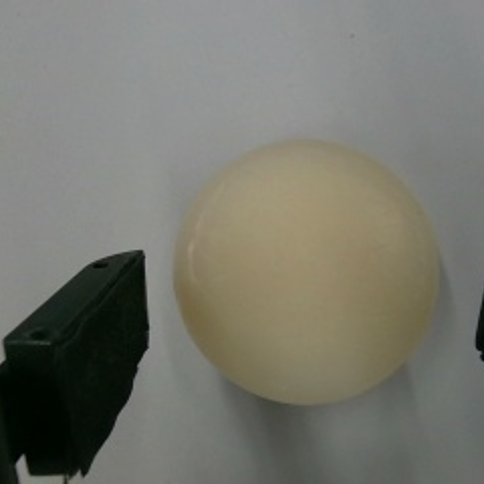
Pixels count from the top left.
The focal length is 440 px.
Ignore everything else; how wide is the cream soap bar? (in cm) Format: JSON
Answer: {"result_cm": 6.3}
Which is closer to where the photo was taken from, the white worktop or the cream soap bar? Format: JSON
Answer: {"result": "cream soap bar"}
